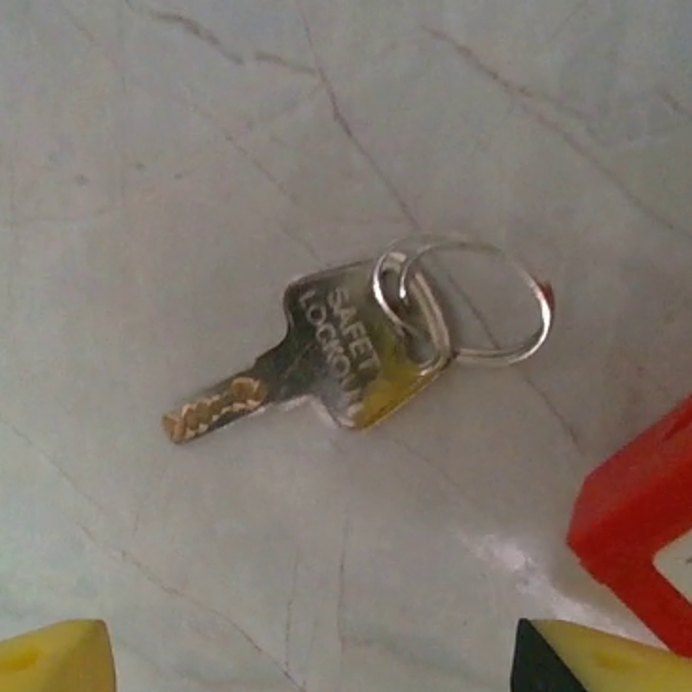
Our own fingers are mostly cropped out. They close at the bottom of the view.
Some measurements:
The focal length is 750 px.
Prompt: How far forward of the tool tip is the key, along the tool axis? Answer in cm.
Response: Looks like 3.0 centimeters.

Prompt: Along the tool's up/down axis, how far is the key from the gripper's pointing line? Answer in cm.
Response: Approximately 2.8 centimeters up.

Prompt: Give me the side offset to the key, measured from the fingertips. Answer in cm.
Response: Roughly 0.4 centimeters to the right for the key.

